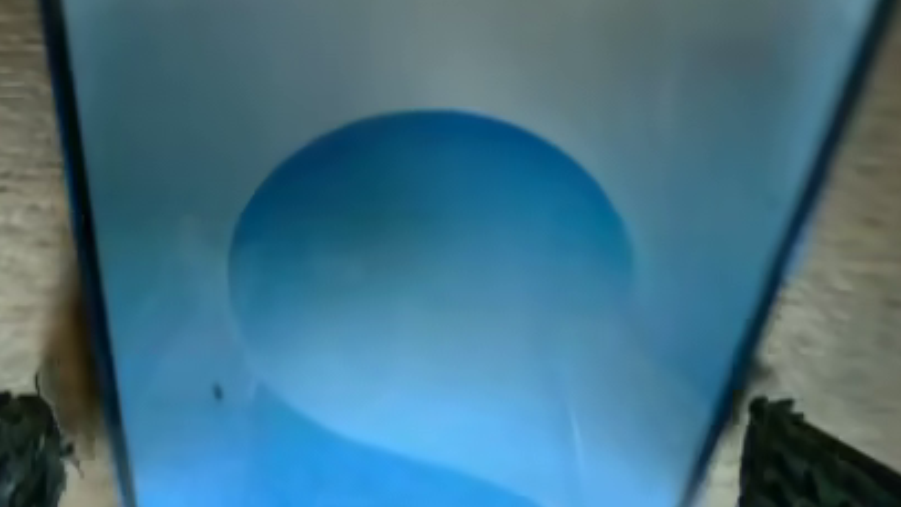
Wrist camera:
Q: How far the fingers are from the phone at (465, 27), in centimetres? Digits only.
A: 5.6
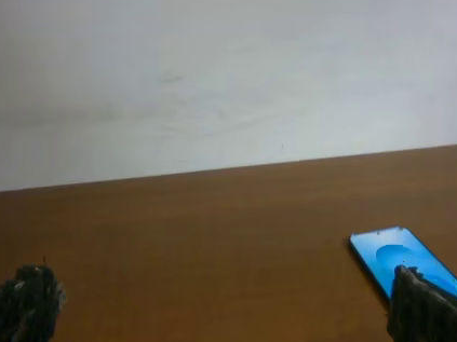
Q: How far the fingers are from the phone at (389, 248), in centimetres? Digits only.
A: 35.1
